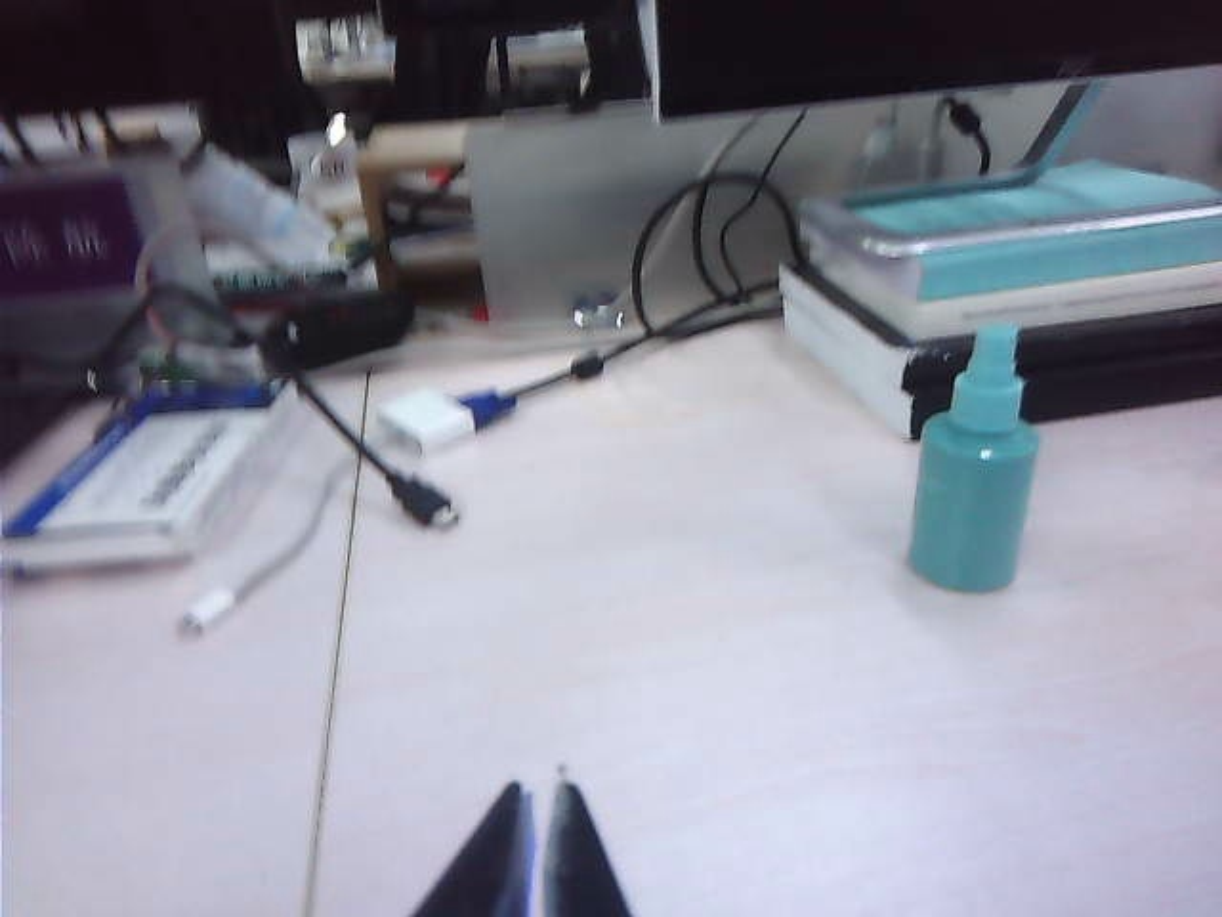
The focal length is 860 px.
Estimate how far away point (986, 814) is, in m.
0.287
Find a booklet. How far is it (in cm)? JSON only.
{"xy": [155, 480], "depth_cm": 47.3}
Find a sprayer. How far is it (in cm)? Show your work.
Position in the image: (974, 480)
Opposite edges: (964, 592), (991, 328)
Size in the image = √((991 - 964)² + (592 - 328)²) = 265 px
Real size ≈ 11.7 cm
Depth = focal length × real size / size in the image = 860 × 11.7 / 265 = 38.0 cm
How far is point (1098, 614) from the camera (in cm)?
36.9
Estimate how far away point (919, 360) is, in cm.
50.2
